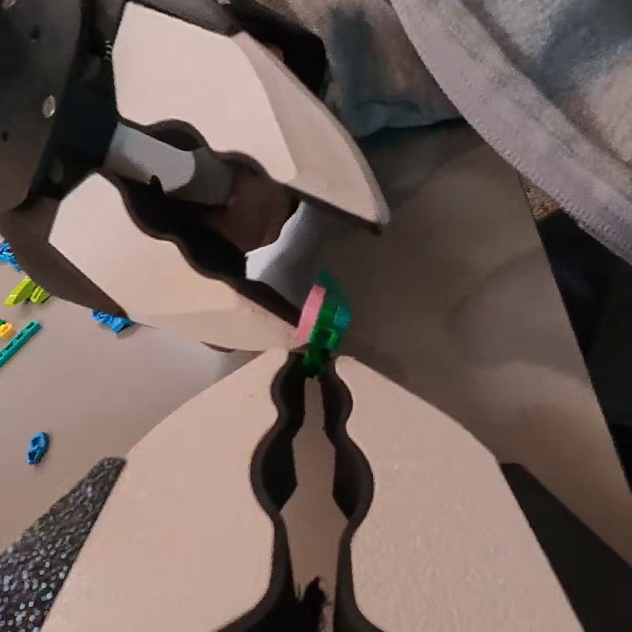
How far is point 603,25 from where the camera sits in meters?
0.183

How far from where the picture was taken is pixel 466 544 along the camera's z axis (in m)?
0.077

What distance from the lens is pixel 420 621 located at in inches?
2.58

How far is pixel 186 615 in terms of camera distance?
6.6 cm

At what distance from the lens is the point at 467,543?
7.7 centimetres

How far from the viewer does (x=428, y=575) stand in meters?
0.072

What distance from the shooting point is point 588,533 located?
0.079 m
